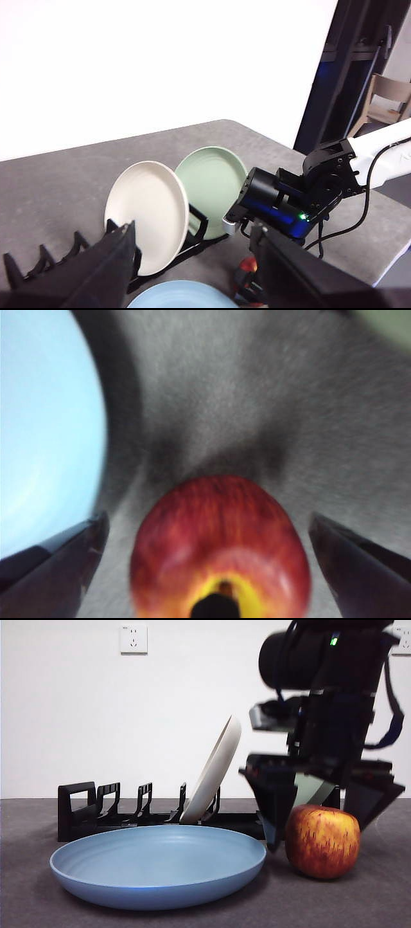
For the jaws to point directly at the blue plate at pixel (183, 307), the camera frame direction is down.
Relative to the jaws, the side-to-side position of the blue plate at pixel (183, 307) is 1.9 cm to the left.
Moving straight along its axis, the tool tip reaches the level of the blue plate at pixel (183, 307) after 29.3 cm.
